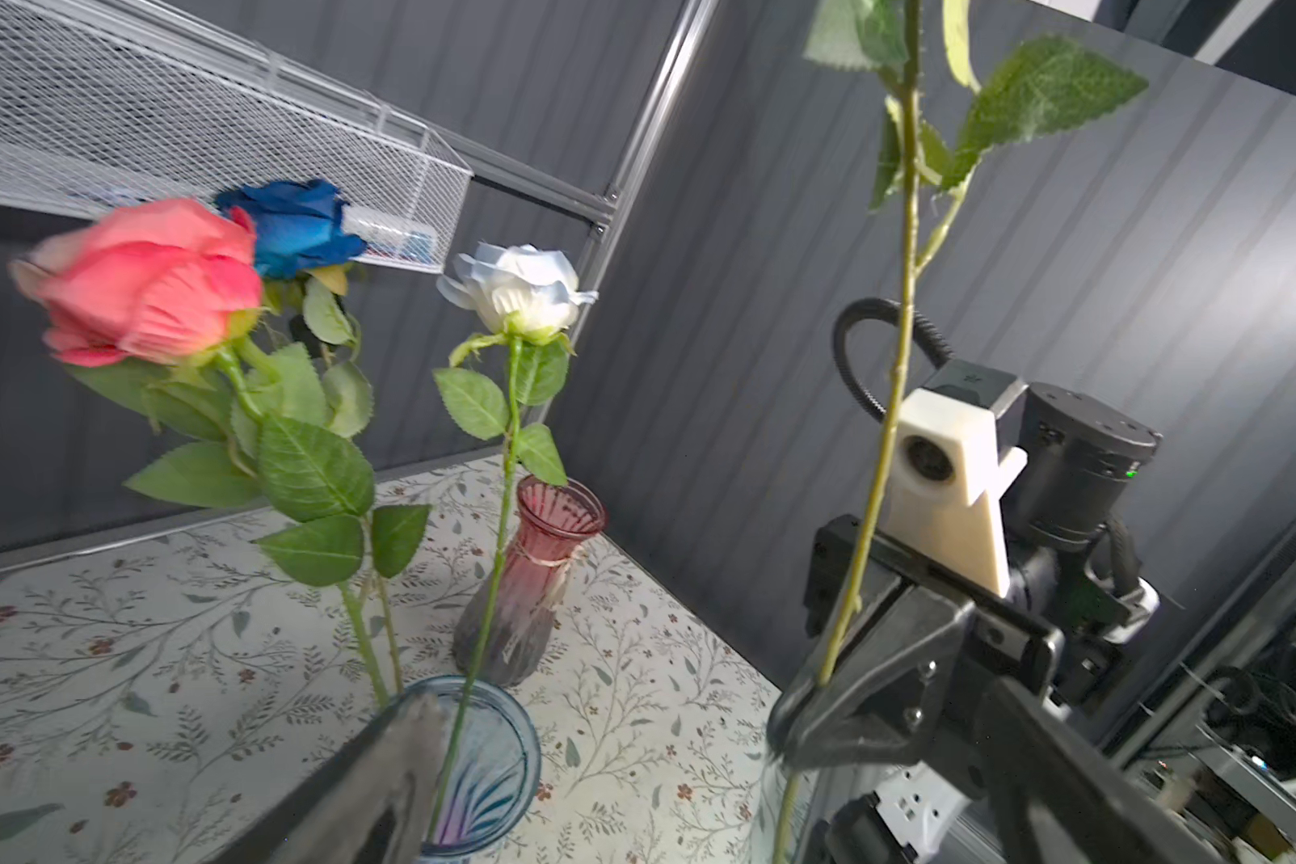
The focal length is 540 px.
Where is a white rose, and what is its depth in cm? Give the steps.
Pixel: (518, 285)
Opposite edges: (486, 325), (548, 251)
Span in the image = sqrt((548 - 486)^2 + (325 - 251)^2) = 97 px
Physical span ≈ 5.9 cm
Distance from the camera = focal length * physical span / span in the image = 540 * 5.9 / 97 = 32.8 cm
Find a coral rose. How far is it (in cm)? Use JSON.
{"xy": [140, 282], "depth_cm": 19.9}
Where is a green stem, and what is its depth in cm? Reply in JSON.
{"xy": [512, 366], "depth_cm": 35.4}
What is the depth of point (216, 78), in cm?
42.1
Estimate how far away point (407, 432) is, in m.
0.836
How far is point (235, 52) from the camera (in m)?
0.432
